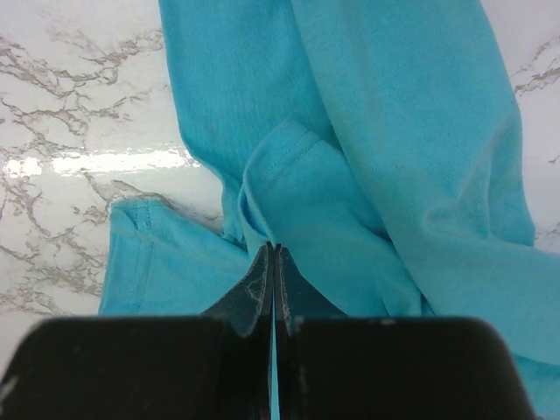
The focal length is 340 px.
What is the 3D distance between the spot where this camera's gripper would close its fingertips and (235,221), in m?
0.039

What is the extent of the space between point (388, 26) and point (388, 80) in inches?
0.84

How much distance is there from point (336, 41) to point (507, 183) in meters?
0.127

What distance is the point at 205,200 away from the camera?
0.186 meters

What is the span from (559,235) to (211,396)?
10.52 inches

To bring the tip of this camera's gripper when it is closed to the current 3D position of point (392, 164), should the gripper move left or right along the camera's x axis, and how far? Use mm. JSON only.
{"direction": "right", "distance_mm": 49}

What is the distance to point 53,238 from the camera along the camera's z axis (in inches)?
7.16

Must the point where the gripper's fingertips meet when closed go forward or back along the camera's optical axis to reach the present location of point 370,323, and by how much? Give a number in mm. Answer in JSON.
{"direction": "back", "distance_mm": 115}

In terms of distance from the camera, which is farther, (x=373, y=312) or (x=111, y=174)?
(x=373, y=312)

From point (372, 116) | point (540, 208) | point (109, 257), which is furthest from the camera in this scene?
point (540, 208)

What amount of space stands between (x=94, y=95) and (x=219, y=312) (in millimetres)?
137

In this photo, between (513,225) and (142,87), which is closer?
(142,87)

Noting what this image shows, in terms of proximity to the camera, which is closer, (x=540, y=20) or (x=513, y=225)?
(x=540, y=20)

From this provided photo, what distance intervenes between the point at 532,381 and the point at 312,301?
0.196 meters

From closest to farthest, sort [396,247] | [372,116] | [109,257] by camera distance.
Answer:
[372,116]
[396,247]
[109,257]

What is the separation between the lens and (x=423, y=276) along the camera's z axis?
0.167m

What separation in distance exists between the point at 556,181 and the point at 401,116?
5.49 inches

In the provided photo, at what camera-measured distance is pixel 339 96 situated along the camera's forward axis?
14.1cm

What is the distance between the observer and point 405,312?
7.40 inches

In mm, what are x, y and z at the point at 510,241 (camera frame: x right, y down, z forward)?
(141, 18, 205)

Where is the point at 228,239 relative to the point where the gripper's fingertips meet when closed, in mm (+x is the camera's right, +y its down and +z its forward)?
(-25, -5, 34)

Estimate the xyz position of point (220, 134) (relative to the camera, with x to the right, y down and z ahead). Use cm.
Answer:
(-2.9, -3.9, 17.4)

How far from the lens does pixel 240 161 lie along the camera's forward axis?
0.585 feet

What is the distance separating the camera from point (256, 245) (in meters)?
0.171

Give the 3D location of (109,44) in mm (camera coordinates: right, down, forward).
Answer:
(-79, -78, 158)

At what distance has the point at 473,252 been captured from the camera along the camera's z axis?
0.158 m

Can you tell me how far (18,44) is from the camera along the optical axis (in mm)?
154
